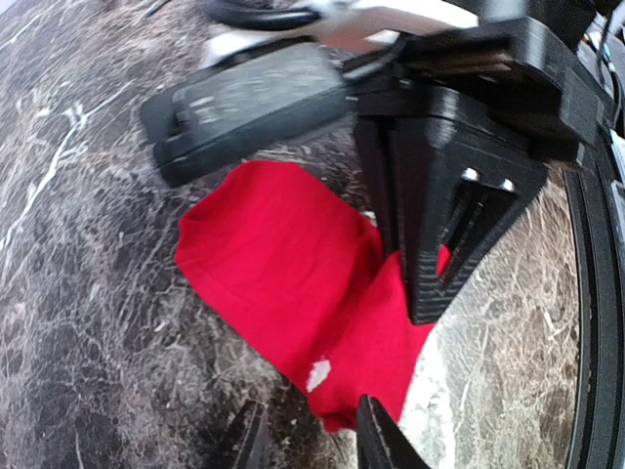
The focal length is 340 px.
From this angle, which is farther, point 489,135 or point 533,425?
point 533,425

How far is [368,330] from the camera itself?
113mm

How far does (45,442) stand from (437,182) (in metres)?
0.200

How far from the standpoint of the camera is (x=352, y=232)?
151 mm

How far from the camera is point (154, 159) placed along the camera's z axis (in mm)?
72

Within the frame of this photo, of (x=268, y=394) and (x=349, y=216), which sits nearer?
(x=268, y=394)

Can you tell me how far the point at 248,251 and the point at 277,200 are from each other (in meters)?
0.028

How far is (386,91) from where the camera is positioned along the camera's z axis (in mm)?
100

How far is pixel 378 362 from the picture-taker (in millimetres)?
109

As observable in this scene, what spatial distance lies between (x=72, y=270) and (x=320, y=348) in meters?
0.128

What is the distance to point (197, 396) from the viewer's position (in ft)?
0.408

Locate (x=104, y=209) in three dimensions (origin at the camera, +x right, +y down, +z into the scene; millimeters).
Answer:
(-106, -14, 157)

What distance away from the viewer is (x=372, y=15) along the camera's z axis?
0.070 m

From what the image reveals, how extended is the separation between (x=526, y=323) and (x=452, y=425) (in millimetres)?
65

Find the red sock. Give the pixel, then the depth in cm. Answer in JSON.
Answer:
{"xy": [284, 265], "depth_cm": 14.5}

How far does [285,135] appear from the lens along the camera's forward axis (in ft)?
0.253

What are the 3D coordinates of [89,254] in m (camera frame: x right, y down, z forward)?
(-0.109, 0.009, 0.146)

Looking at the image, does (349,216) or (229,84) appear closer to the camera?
(229,84)
